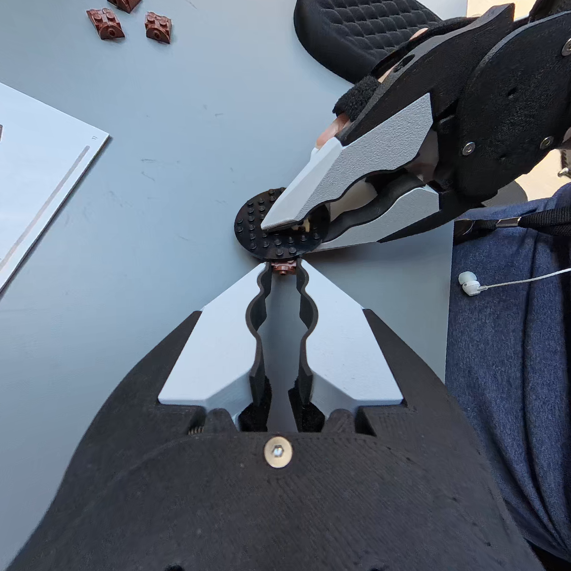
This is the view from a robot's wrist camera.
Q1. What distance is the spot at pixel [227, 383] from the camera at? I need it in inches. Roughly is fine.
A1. Approx. 3 inches

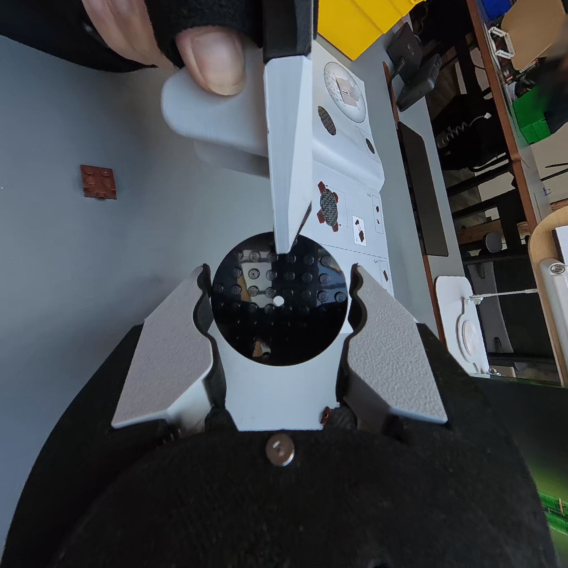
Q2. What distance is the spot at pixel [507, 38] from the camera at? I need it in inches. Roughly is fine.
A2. Approx. 54 inches

